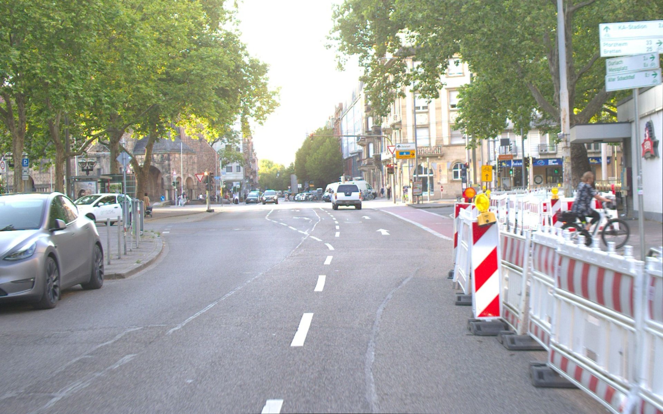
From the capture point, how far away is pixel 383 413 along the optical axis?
818 centimetres

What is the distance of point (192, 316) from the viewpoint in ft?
47.7

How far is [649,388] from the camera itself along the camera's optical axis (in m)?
7.04

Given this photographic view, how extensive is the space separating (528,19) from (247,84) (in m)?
38.8

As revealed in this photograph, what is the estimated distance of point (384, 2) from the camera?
4799 centimetres

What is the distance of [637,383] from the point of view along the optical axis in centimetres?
725

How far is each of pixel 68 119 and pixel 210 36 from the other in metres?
13.9

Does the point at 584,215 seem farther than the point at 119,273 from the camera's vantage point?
Yes

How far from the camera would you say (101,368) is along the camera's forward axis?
10317 mm

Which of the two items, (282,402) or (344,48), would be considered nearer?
(282,402)

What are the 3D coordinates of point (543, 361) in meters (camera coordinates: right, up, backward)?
(1.94, -1.44, -10.77)

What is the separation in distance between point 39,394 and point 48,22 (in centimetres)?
4784

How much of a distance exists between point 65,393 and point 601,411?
13.0ft

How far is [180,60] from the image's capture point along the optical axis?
2790 inches

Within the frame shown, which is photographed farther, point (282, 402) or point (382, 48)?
point (382, 48)

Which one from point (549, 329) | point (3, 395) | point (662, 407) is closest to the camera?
point (662, 407)

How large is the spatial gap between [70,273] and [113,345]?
4647 mm

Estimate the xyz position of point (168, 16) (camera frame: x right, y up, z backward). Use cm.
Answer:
(-928, 1070, -6844)

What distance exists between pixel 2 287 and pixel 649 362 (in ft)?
33.4

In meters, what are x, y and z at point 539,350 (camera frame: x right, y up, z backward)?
(1.97, -1.37, -11.07)

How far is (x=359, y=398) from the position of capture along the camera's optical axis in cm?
882

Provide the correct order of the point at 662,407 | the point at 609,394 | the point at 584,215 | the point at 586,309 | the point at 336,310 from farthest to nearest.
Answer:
1. the point at 584,215
2. the point at 336,310
3. the point at 586,309
4. the point at 609,394
5. the point at 662,407

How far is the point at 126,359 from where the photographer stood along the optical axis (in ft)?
35.9
